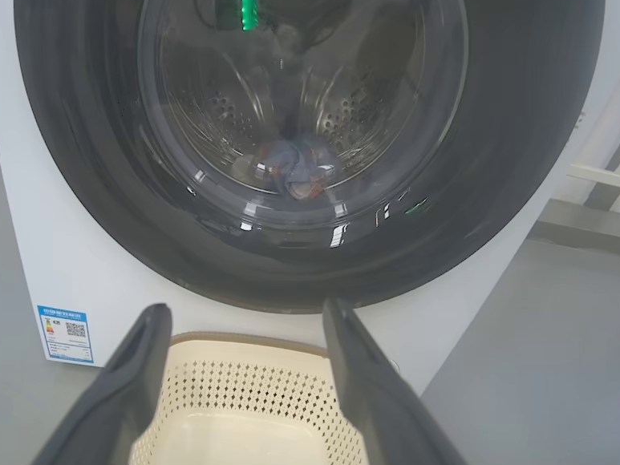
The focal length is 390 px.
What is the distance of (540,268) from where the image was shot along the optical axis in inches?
46.32

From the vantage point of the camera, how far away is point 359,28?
1.148ft

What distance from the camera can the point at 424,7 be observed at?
33.0cm

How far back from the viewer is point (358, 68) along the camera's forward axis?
1.223 ft

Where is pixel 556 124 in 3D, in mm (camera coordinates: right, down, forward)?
(202, -89, 352)

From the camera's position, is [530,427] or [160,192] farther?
[530,427]

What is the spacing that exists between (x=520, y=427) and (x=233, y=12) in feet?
2.384

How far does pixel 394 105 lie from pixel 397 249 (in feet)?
0.466

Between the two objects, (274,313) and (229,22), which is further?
(274,313)

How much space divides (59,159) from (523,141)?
413 mm

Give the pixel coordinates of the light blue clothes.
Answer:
(297, 171)

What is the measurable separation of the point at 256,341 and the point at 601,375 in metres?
0.731

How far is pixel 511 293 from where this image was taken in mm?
1024

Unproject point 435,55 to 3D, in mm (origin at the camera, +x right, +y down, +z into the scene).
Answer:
(106, -150, 353)

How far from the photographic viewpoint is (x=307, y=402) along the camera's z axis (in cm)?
55.8

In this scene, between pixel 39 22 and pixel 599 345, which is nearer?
pixel 39 22

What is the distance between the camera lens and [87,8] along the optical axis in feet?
0.950

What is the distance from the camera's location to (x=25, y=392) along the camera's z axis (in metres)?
0.497
